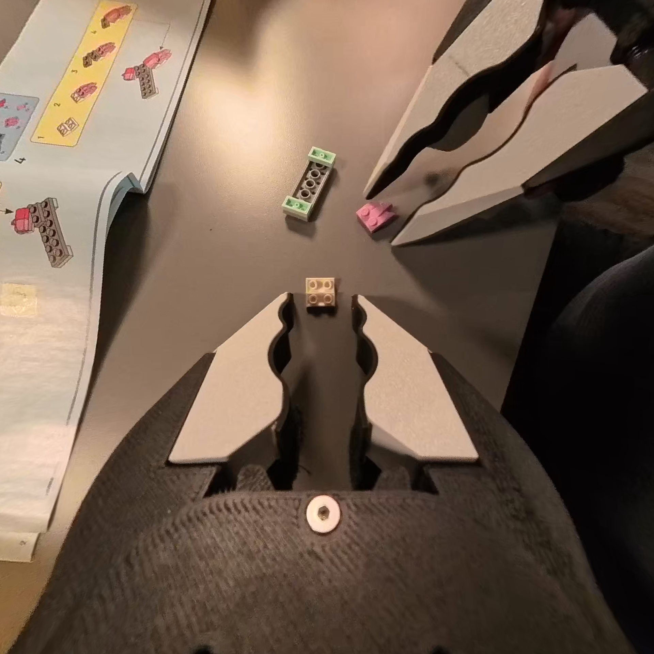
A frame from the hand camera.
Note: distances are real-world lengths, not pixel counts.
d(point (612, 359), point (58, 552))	321 mm.
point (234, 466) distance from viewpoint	63 mm.
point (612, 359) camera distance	182 mm.
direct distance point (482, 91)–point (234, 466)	183 mm.
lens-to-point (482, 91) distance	129 mm.
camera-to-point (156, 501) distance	55 mm.
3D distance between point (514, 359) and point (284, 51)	268 mm.
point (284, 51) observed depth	206 mm.
